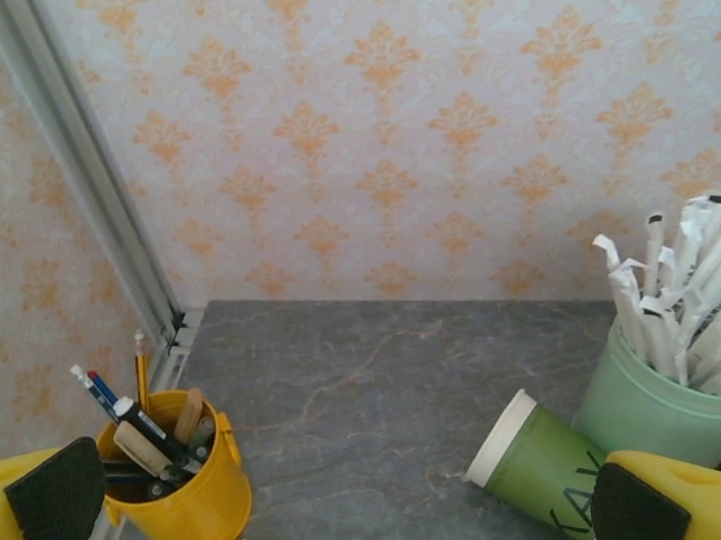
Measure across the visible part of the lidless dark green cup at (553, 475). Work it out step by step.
Real span ~ 7.3 cm
Opposite edges: (531, 516), (577, 433)
Span in the image = sqrt((577 - 531)**2 + (516 - 433)**2) = 95 px
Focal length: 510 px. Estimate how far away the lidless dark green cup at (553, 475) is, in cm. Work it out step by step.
Distance from the camera = focal length * real span / span in the image = 510 * 7.3 / 95 = 39.2 cm
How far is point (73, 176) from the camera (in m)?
0.495
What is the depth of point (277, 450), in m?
0.486
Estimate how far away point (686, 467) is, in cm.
8.2
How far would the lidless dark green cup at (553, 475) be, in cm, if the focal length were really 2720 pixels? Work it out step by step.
Distance from the camera = focal length * real span / span in the image = 2720 * 7.3 / 95 = 209.0 cm
